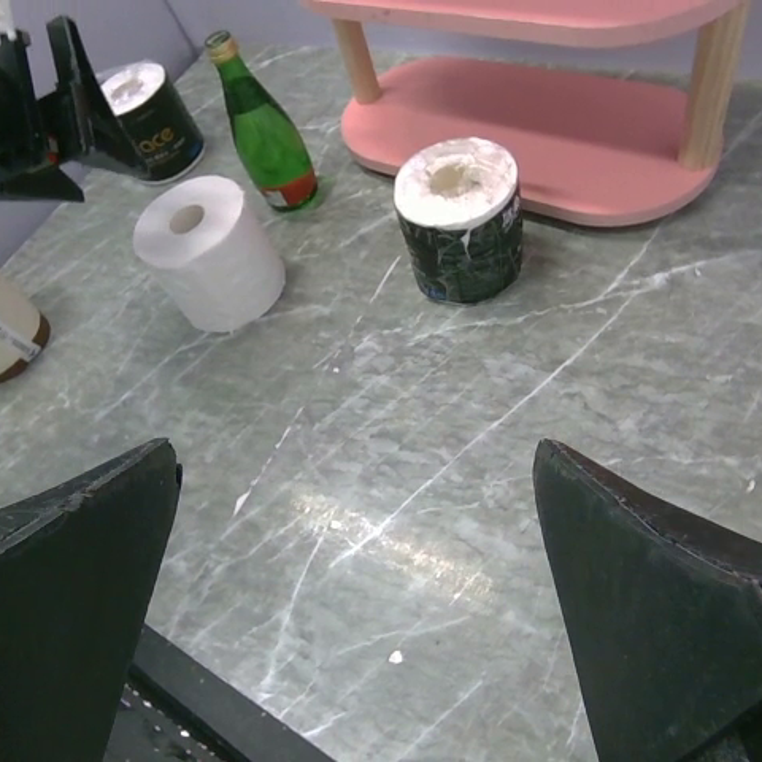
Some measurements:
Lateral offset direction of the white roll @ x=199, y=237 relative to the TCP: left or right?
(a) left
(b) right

(a)

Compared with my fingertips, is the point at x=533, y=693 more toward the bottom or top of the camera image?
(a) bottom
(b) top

(a)

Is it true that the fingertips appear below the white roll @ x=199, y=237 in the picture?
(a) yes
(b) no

(a)

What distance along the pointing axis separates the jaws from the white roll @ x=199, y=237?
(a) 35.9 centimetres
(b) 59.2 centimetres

(a)

